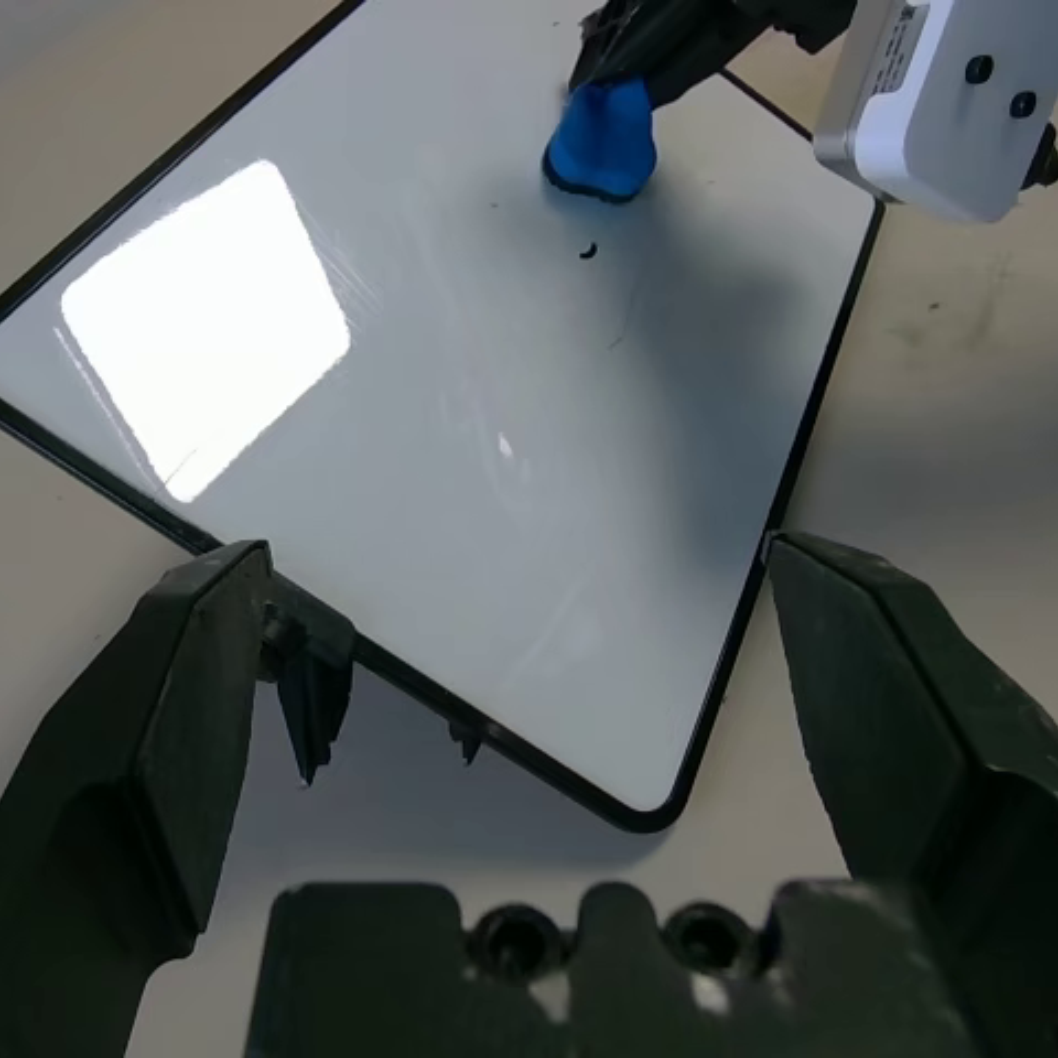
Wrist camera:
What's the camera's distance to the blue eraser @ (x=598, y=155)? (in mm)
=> Approximately 283 mm.
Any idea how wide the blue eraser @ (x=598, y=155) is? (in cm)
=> About 3.5 cm, judging by the image.
